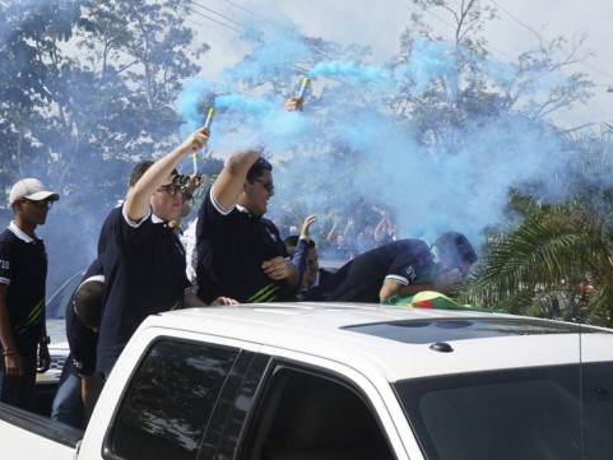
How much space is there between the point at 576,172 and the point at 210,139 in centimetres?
249

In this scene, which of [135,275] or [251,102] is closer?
[135,275]

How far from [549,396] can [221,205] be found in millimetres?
2678

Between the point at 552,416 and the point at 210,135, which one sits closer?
the point at 552,416

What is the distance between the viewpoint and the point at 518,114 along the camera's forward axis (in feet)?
21.8

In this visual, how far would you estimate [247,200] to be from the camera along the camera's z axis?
559cm

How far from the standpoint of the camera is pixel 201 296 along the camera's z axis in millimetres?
5435

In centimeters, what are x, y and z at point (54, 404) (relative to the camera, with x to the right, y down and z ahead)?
(-127, 88, 535)

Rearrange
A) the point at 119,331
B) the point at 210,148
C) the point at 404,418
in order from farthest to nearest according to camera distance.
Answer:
the point at 210,148, the point at 119,331, the point at 404,418

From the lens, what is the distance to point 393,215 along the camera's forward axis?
713cm

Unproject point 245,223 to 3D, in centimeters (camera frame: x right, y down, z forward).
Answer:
(-32, -3, 556)

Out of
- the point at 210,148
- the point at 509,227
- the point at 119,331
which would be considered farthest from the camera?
the point at 509,227

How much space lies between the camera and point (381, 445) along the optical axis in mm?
3074

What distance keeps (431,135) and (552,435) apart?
13.3 ft

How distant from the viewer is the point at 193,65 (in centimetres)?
792

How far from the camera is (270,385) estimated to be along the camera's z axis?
3168mm

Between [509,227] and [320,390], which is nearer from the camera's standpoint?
[320,390]

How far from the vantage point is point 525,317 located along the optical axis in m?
3.91

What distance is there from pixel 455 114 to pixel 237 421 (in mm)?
4051

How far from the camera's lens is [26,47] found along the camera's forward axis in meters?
11.1

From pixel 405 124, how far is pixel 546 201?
1.31 meters

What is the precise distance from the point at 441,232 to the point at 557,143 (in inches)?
36.0

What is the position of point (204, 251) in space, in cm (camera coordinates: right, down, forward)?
(-52, 11, 542)
